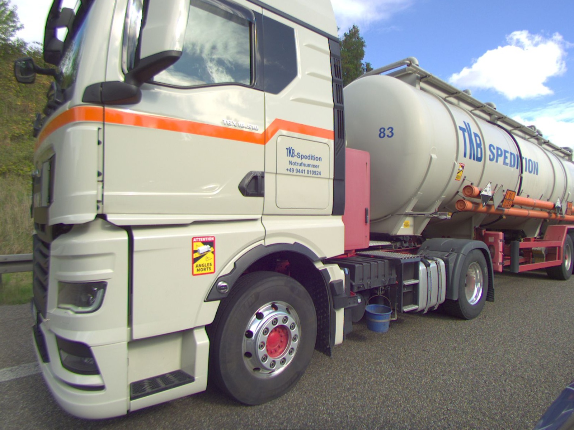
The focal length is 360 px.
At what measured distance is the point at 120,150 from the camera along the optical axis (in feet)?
6.99

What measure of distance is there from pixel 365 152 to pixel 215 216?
2.17 metres

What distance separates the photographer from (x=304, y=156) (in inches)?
117

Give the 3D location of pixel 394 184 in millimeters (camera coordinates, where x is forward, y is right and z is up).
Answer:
(4732, 1435, 388)

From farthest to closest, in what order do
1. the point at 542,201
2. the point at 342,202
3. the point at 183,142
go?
the point at 542,201
the point at 342,202
the point at 183,142

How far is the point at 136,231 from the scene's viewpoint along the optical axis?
2.25m

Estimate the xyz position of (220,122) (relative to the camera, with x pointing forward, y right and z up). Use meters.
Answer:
(2.50, -0.47, 0.62)

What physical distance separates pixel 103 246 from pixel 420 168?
3.87 metres

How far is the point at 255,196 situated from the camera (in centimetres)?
270

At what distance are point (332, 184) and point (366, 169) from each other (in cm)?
101

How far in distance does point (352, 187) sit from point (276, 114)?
1.39 meters

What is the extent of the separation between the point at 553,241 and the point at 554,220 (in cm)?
233

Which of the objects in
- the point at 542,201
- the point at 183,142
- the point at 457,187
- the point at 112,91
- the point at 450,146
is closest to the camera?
the point at 112,91

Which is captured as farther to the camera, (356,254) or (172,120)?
(356,254)

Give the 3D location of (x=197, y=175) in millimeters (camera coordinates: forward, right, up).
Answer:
(2408, -604, 256)

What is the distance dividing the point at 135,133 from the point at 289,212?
130 cm

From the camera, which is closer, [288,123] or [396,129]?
[288,123]

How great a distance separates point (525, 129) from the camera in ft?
27.7

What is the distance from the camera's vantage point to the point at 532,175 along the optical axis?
6976 mm

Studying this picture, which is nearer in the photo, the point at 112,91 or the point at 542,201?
the point at 112,91

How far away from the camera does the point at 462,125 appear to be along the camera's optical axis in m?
5.25

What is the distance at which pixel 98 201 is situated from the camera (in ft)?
6.72

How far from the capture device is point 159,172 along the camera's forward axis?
226cm
